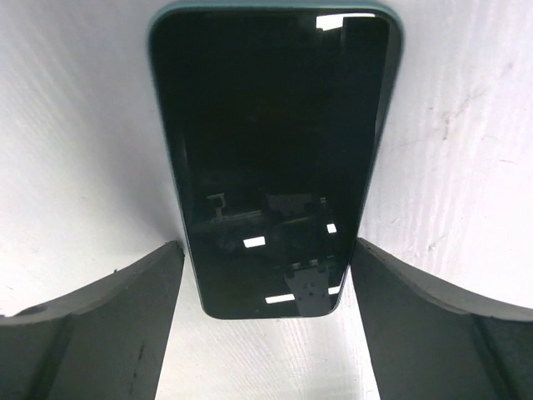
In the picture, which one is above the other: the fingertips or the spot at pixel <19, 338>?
the fingertips
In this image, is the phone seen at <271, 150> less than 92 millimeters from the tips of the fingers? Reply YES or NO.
YES
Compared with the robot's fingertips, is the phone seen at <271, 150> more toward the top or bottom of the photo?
top
